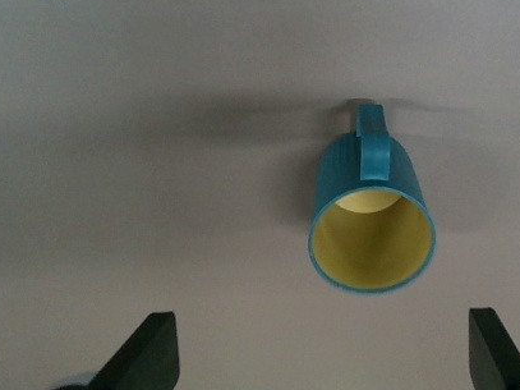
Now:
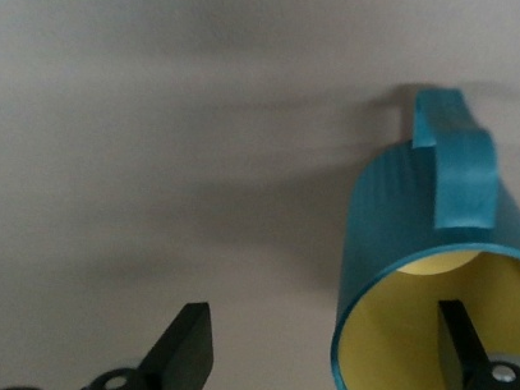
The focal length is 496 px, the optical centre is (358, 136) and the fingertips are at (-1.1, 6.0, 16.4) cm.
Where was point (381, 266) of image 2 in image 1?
[332, 197]
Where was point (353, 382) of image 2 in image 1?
[314, 254]
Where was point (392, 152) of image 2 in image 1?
[344, 139]
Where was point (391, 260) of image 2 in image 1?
[337, 194]
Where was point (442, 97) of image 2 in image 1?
[370, 110]
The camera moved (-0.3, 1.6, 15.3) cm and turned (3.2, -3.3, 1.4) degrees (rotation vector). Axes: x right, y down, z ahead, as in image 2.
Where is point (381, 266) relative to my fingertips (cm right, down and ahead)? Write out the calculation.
In image 1: (332, 197)
Lens distortion: small
With the camera's turn undone = (332, 197) rotated by (-3.2, 3.3, -1.4) degrees = (362, 226)
Disparity in y = 226 - 266 = -40 px
Pixels from centre = 226 - 136 = 90 px
Depth = (focal length × move down - pixels from centre × move ahead) / disparity = (496 × 1.6 - 90 × 15.3) / (-40) = (793.6 - 1377) / (-40) = -583.4 / (-40) = 14.6 cm
Right of the camera = (x - centre x) × depth / focal length = (381 - 358) × 14.6 / 496 = 0.7 cm
Down from the camera = (y - centre y) × depth / focal length = (266 - 136) × 14.6 / 496 = 3.8 cm
From the fingertips = (right, down, depth) - fingertips = (0.7, 3.8, 14.6) - (-1.1, 6.0, 16.4) = (1.8, -2.2, -1.8) cm
Between the fingers? no
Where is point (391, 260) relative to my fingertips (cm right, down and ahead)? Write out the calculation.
In image 1: (337, 194)
Lens distortion: small, but there's too little parallax to triangulate reliably
Depth by eye ≈ 14.4 cm
Right of the camera = (x - centre x) × depth / focal length = (391 - 358) × 14.4 / 496 = 1.0 cm
Down from the camera = (y - centre y) × depth / focal length = (260 - 136) × 14.4 / 496 = 3.6 cm
From the fingertips = (right, down, depth) - fingertips = (1.0, 3.6, 14.4) - (-1.1, 6.0, 16.4) = (2.1, -2.4, -2.0) cm
Between the fingers? no
